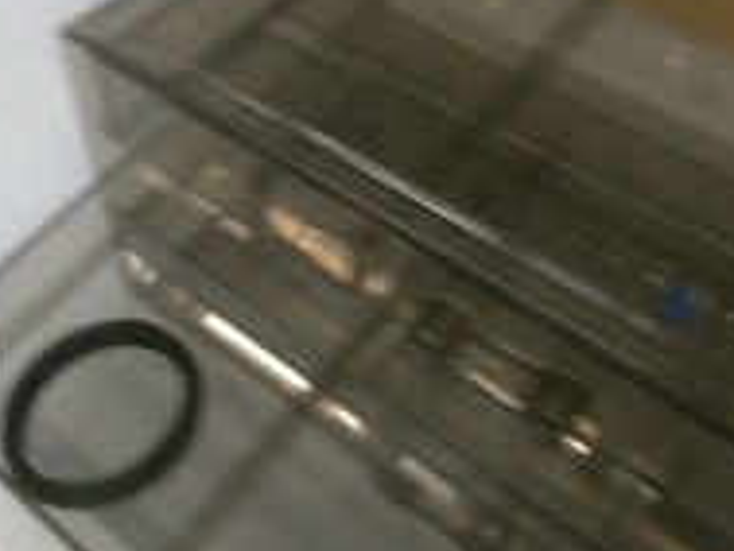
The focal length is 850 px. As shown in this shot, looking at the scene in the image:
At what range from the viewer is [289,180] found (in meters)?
0.168

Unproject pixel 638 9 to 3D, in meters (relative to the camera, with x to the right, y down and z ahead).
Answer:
(0.075, -0.074, 0.234)

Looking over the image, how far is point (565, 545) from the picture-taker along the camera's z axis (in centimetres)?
19.1

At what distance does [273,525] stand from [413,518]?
37mm

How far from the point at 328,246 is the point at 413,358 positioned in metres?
0.030

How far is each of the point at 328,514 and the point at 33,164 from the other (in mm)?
165

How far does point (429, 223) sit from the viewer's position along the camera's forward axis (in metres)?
0.158

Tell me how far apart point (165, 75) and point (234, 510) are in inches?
4.68

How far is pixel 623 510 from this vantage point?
0.171 m

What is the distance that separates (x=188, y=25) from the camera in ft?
0.644

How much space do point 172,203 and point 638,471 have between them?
120 millimetres

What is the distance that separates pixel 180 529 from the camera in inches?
8.88

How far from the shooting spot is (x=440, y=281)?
0.160m

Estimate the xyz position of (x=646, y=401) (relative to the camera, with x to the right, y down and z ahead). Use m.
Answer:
(0.047, 0.021, 0.147)

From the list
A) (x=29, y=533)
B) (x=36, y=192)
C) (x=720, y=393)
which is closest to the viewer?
(x=720, y=393)

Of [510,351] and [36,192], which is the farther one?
[36,192]

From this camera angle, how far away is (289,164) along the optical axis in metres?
0.164

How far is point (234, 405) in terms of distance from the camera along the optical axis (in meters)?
0.243

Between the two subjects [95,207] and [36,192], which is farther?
[36,192]

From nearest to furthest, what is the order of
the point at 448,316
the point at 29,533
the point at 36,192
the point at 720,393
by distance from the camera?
the point at 720,393 → the point at 448,316 → the point at 29,533 → the point at 36,192

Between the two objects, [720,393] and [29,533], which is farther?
[29,533]

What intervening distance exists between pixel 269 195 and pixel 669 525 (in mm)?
100

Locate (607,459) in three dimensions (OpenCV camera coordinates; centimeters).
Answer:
(4.5, 3.4, 16.4)
